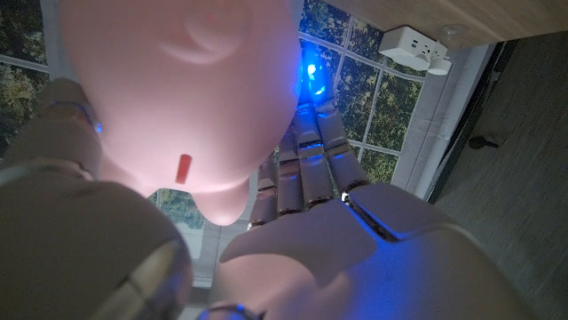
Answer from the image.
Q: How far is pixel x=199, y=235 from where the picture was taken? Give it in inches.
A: Looks like 21.7 in.
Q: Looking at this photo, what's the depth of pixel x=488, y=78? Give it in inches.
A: 52.2 in.
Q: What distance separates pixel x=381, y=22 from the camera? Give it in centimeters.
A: 46.1 cm, roughly.
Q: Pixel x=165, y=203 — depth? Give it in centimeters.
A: Somewhere near 51.0 cm.
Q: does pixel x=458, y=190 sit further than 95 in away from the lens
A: no
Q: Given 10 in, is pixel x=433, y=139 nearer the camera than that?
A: no
